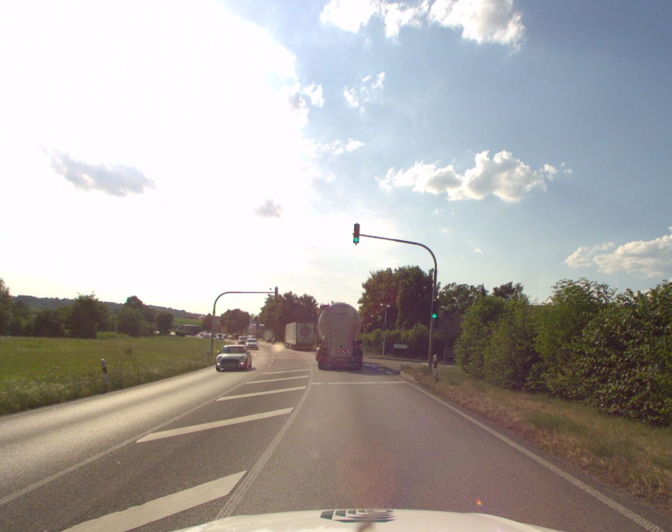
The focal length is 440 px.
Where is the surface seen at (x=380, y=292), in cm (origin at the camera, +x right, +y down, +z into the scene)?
(558, 331, 5429)

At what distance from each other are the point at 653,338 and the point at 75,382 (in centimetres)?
1491

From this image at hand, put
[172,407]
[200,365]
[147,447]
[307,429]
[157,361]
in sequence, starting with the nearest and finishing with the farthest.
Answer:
[147,447]
[307,429]
[172,407]
[157,361]
[200,365]

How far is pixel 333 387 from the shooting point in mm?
15033

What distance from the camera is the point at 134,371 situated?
19.3 metres

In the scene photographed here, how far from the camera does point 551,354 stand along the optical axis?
12198mm

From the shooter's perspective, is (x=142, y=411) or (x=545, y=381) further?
(x=545, y=381)

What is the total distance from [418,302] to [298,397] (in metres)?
37.1

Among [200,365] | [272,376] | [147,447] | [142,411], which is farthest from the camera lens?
[200,365]

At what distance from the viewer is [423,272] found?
161 feet

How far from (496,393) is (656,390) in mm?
4459

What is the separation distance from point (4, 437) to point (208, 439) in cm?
357

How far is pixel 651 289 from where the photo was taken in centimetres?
847

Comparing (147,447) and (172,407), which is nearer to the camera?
(147,447)

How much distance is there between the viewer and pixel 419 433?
23.1 feet

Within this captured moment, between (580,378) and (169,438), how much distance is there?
9.48 metres

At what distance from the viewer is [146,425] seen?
8.28 m

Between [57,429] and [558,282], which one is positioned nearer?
[57,429]

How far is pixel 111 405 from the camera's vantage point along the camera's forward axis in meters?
11.3

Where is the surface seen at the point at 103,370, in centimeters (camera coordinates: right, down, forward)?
(-940, 420, 1790)

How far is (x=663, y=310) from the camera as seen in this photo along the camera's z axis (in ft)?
27.9

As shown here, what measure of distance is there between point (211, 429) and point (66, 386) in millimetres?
7833

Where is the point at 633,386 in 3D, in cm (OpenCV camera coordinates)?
(581, 230, 821)
